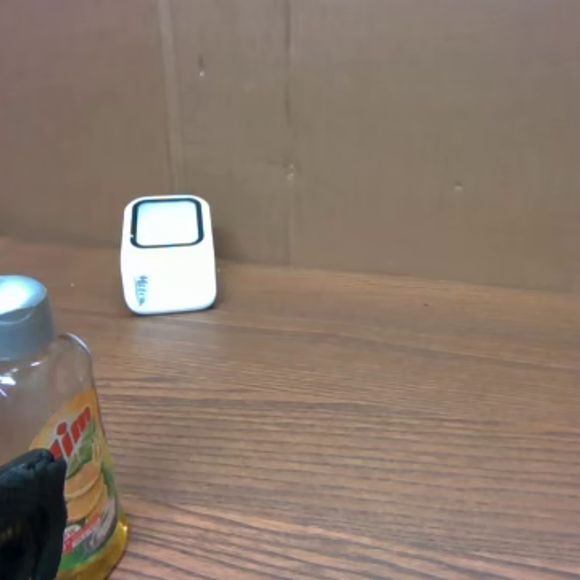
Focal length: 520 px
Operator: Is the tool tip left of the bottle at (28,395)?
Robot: no
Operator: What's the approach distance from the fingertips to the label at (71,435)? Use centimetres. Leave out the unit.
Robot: 10.9
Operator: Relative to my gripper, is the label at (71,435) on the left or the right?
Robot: left
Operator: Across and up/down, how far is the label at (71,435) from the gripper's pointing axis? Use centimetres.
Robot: left by 11.9 and down by 8.4
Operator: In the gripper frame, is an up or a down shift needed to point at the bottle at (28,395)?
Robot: down
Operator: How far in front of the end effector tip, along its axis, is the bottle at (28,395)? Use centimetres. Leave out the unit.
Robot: 10.3
